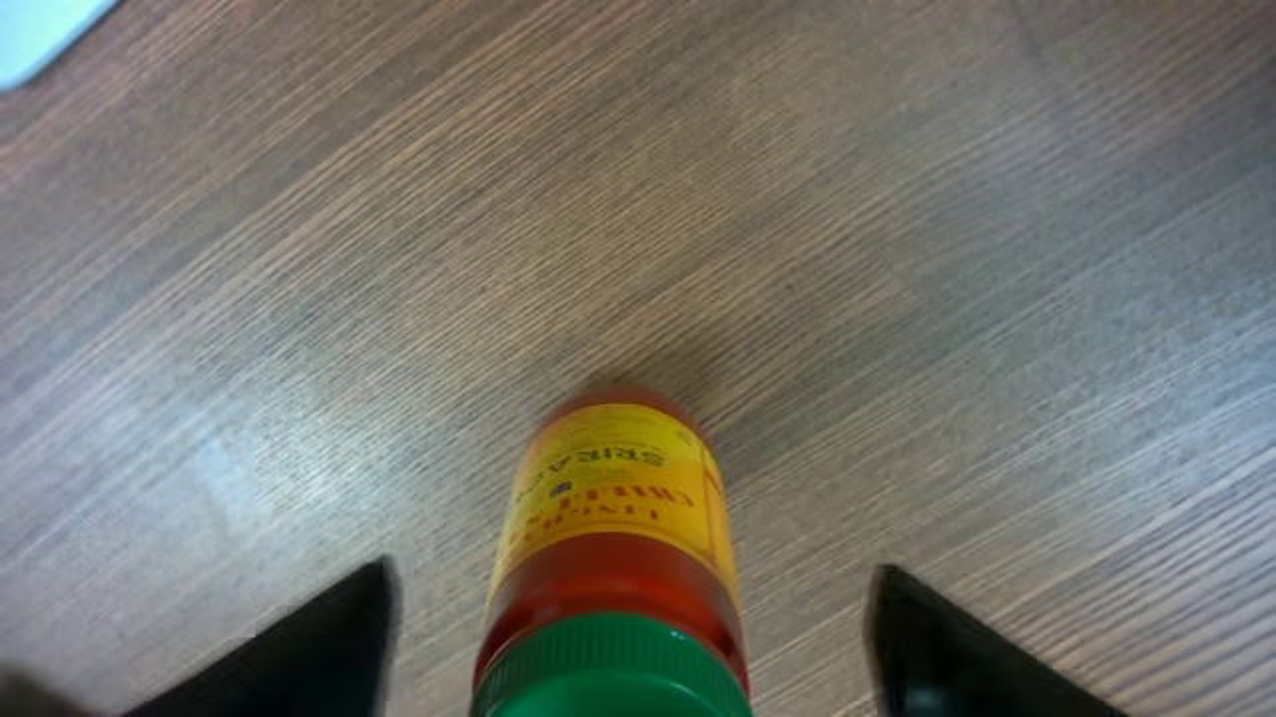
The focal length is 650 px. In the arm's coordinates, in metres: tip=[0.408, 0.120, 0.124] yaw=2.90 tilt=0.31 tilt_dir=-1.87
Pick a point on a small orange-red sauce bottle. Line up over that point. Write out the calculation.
Small orange-red sauce bottle: pixel (613, 600)
Going straight down, the gripper lands at: (629, 547)
Error right in the picture ≈ -0.002 m
Error up in the picture ≈ -0.006 m
Picture right, in the arm's axes = (cos(yaw), sin(yaw)) = (cos(2.90), sin(2.90)) = (-0.971, 0.239)
Picture up, in the arm's axes = (-sin(yaw), cos(yaw)) = (-0.239, -0.971)
Move = error right · picture right + error up · picture up = -0.002 · (-0.971, 0.239) + (-0.006) · (-0.239, -0.971) = (0.003, 0.005) m
Goal = tip + move = (0.408, 0.120) + (0.003, 0.005) = (0.411, 0.125) m
Distance to move = √(0.003² + 0.005²) = 0.006 m
Already lined up (within 0.02 m)? 0.006 < 0.02, so yes
